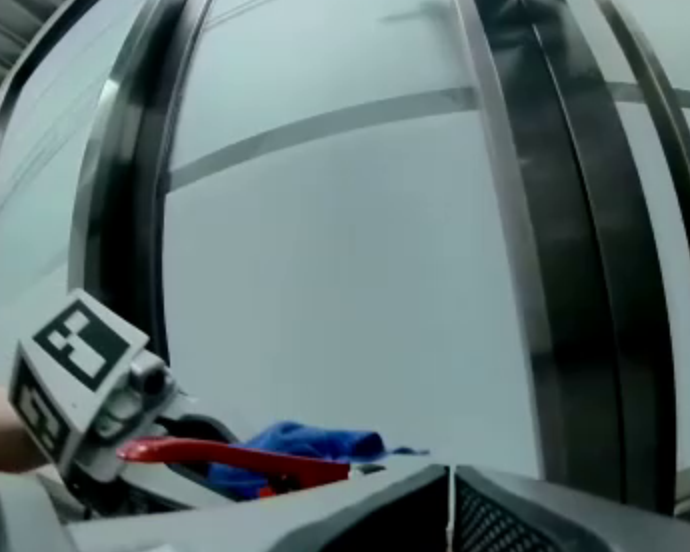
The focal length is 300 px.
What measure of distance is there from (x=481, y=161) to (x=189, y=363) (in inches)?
22.45

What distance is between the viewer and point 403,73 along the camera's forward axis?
46.4 cm

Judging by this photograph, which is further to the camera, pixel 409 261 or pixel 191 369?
pixel 191 369

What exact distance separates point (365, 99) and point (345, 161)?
0.384 feet

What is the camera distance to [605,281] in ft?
0.959

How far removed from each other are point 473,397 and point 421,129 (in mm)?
395

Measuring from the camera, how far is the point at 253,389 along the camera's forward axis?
1.533 feet

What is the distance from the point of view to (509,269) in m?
0.350

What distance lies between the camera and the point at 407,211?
417 mm

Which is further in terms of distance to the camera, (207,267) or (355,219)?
(207,267)

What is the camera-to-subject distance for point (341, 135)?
48.0 centimetres

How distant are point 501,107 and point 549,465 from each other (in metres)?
0.422

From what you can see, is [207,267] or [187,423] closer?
[187,423]

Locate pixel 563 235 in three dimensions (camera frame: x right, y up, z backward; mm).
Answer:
(275, 63, -323)

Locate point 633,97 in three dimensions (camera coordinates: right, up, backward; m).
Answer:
(0.432, 0.325, -0.316)

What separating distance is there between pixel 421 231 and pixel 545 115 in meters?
0.259

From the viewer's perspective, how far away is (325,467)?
0.425 feet

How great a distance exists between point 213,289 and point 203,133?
31.5 cm

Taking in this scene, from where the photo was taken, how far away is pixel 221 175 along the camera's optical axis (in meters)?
0.557

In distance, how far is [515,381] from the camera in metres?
0.324

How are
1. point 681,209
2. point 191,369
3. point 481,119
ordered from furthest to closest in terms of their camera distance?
point 191,369 → point 481,119 → point 681,209

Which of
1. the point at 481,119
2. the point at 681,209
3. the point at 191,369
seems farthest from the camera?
the point at 191,369

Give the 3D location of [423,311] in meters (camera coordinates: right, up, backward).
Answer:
(0.100, -0.045, -0.386)
